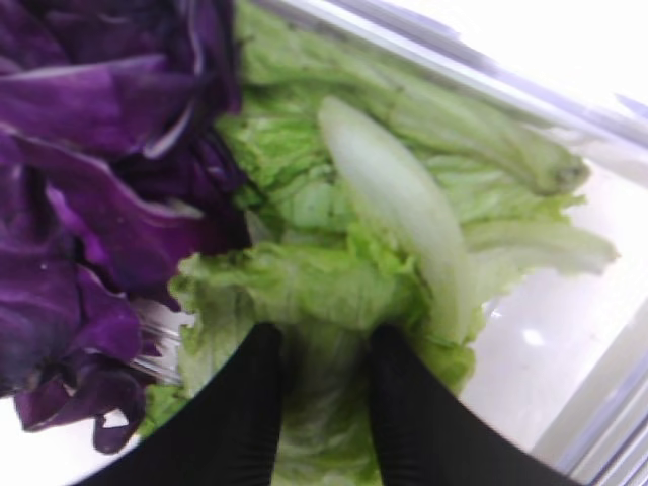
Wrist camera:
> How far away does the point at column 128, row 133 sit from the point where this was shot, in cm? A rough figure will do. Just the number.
9
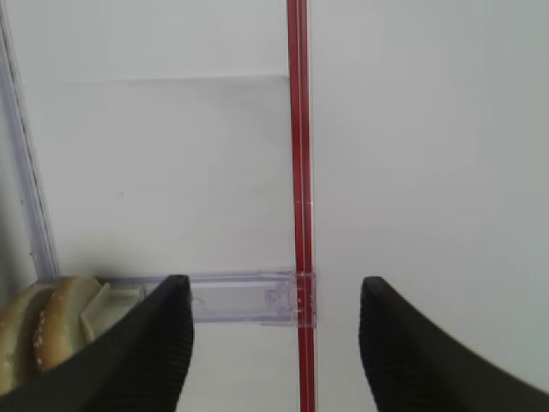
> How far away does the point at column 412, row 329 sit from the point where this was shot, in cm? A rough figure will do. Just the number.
9
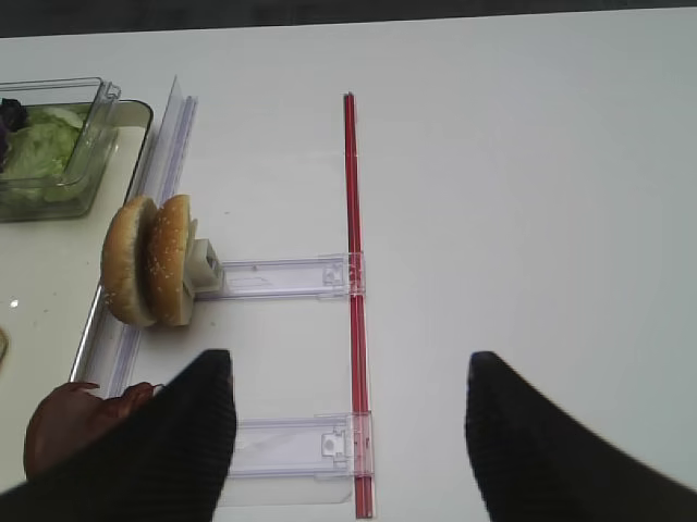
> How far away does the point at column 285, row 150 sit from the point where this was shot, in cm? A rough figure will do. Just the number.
50
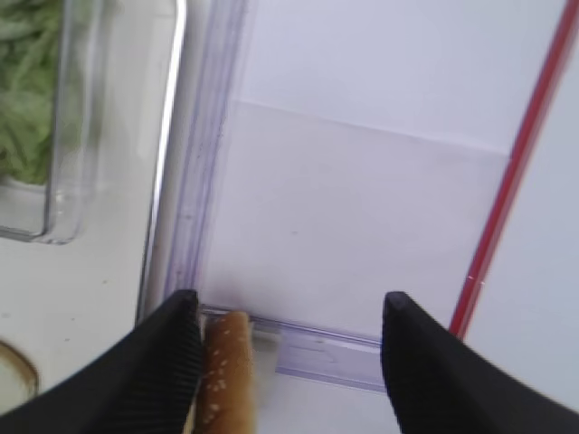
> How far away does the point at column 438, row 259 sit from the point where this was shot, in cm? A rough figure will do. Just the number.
26
